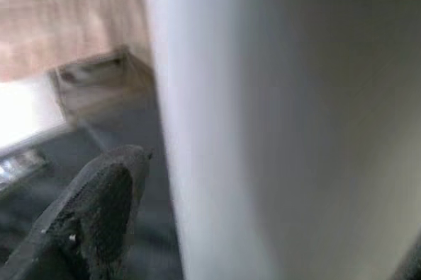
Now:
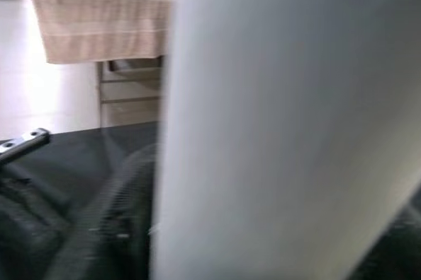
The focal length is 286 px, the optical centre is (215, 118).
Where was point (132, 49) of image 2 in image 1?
[82, 48]
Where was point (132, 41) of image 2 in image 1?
[81, 39]
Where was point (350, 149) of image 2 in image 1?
out of view
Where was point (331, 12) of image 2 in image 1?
out of view
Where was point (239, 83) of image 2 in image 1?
out of view
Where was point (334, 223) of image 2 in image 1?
out of view
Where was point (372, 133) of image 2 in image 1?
out of view
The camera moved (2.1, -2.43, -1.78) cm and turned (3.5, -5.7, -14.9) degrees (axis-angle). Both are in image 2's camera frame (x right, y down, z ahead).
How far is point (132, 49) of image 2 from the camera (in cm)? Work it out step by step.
Match in image 1: (82, 48)
Lens distortion: small
Without the rotation = (82, 48) rotated by (-3.5, 5.7, 14.9) degrees = (135, 42)
Shift in y = 42 − 49 = -7 px, too small to triangulate
Estimated depth ≈ 104.7 cm
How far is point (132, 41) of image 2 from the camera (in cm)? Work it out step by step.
Match in image 1: (81, 39)
Lens distortion: small
Without the rotation = (81, 39) rotated by (-3.5, 5.7, 14.9) degrees = (137, 33)
Shift in y = 33 − 41 = -8 px, too small to triangulate
Estimated depth ≈ 103.1 cm
